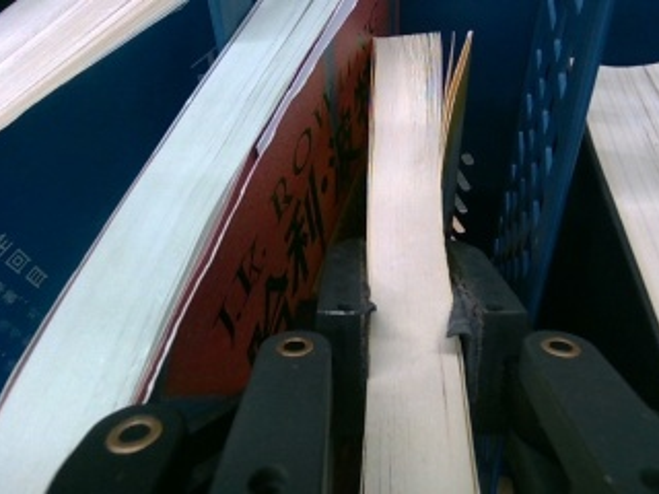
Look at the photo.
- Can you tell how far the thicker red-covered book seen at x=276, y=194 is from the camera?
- about 0.091m
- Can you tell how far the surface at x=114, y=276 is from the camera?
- about 0.068m
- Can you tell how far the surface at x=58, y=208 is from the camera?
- about 0.115m
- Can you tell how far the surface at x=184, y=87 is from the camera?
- about 0.142m
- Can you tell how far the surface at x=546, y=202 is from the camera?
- about 0.114m
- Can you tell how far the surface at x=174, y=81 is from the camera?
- about 0.137m
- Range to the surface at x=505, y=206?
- about 0.206m
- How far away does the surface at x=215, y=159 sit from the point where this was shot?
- about 0.082m
